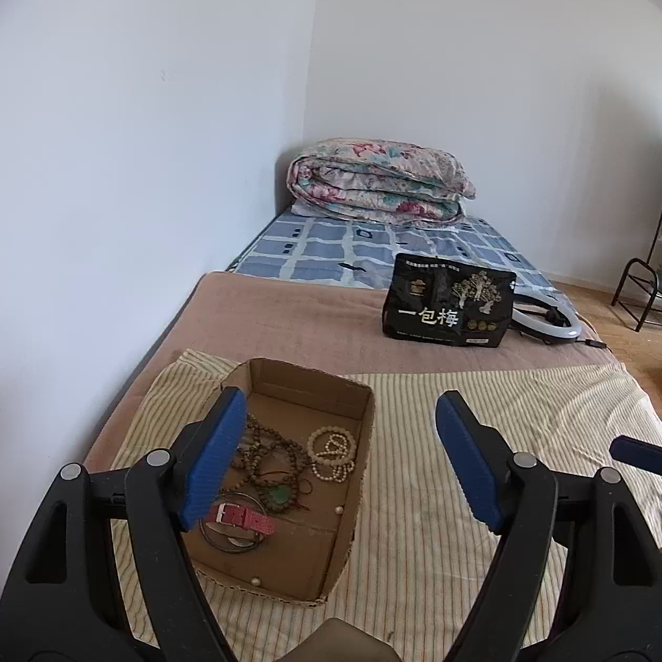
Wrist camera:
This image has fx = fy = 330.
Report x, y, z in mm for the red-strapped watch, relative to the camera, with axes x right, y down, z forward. (-97, 173, 225)
